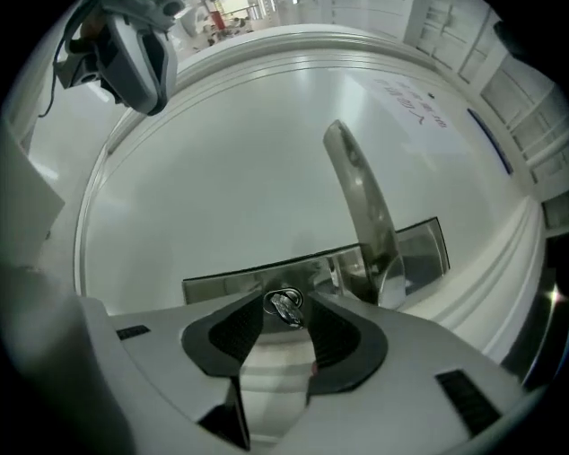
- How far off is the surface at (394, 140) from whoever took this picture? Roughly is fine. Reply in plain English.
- Approximately 0.15m.
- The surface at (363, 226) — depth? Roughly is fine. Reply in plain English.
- About 0.08m from the camera.
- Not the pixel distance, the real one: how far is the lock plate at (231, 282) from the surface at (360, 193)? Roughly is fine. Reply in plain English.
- My estimate is 0.15m.
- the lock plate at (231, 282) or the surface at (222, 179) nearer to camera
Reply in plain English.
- Looks like the lock plate at (231, 282).
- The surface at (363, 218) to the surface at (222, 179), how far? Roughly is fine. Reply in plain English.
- Around 0.18m, point to point.
